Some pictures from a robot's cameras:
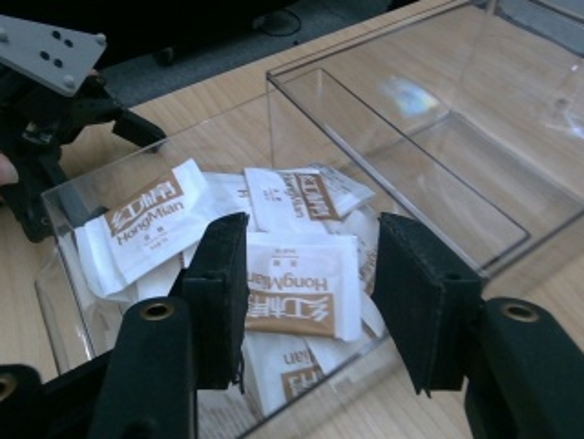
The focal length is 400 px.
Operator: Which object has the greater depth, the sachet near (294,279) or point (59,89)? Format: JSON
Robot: {"answer": "point (59,89)"}
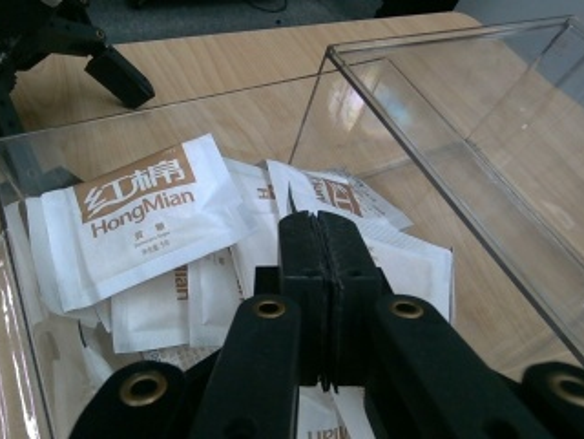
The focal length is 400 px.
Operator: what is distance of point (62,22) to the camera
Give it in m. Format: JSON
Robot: {"answer_m": 0.211}
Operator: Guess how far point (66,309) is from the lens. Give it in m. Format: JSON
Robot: {"answer_m": 0.122}
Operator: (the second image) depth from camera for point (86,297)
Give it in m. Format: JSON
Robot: {"answer_m": 0.125}
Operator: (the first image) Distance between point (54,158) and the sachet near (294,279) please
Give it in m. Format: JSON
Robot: {"answer_m": 0.181}
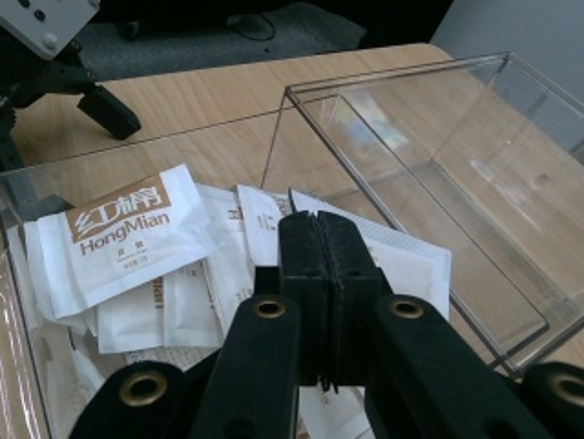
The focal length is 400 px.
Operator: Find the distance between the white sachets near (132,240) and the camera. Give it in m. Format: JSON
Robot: {"answer_m": 0.158}
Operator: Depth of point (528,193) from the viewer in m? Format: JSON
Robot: {"answer_m": 0.309}
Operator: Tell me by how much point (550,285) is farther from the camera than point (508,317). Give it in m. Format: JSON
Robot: {"answer_m": 0.155}
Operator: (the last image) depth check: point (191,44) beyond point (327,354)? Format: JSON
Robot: {"answer": true}
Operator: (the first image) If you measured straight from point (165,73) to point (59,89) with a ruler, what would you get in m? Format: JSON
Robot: {"answer_m": 1.390}
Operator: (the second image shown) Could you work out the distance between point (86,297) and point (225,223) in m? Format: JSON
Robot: {"answer_m": 0.051}
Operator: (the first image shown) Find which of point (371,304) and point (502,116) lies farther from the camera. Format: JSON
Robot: {"answer": "point (502,116)"}
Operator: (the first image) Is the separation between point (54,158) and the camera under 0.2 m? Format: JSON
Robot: {"answer": false}
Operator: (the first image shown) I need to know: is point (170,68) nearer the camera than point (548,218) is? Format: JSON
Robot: {"answer": false}
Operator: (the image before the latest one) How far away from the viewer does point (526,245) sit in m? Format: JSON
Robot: {"answer_m": 0.273}
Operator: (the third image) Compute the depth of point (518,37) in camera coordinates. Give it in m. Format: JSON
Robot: {"answer_m": 1.387}
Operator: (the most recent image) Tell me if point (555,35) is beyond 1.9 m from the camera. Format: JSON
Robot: {"answer": false}
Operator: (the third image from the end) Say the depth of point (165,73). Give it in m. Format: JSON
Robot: {"answer_m": 1.468}
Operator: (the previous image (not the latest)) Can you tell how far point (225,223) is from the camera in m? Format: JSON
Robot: {"answer_m": 0.140}
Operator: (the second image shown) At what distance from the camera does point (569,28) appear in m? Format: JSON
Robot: {"answer_m": 0.247}
